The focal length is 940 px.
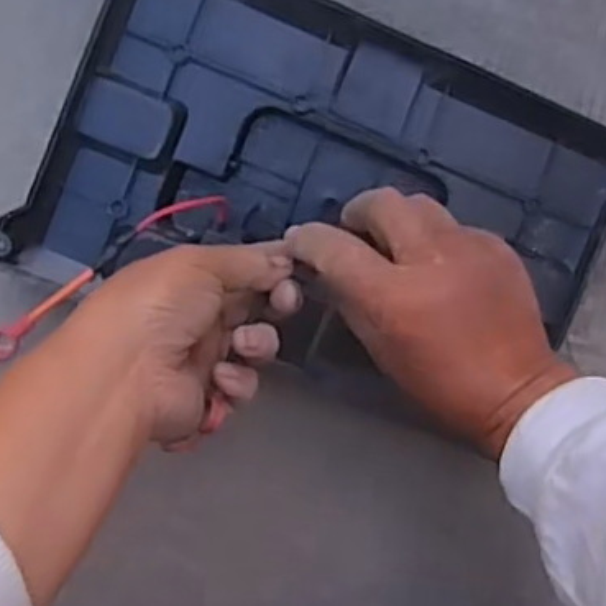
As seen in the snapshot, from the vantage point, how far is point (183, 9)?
54.2cm

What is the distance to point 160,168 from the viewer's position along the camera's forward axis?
550mm

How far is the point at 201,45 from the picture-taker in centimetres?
54.7

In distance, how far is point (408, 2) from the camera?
56.8 centimetres

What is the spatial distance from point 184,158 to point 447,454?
23.6cm

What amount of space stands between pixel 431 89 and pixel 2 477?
334 millimetres

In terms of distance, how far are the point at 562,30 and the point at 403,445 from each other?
0.28 m

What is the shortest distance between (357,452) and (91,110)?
25.5 centimetres

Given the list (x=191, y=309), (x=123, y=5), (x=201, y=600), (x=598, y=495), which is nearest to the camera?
(x=598, y=495)

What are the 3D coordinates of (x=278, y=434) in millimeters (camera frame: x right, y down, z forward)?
(-15, 81, 586)

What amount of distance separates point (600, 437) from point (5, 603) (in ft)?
0.75

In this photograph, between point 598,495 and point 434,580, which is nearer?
point 598,495

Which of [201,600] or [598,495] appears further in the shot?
[201,600]

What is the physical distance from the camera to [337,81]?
54.9 centimetres

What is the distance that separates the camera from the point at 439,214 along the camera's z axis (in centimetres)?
43.1

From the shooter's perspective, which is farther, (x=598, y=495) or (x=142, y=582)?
(x=142, y=582)

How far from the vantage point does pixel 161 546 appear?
61.4 cm

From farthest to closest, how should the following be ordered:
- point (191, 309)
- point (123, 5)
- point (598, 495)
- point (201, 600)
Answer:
point (201, 600)
point (123, 5)
point (191, 309)
point (598, 495)

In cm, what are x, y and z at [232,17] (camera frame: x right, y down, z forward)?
(-4.0, -16.3, 54.4)

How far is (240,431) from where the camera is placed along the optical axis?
1.940 feet

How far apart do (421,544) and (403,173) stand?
0.23 metres

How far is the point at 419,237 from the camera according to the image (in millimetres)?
419

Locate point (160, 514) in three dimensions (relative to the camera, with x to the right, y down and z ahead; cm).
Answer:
(-9.0, 13.5, 61.1)
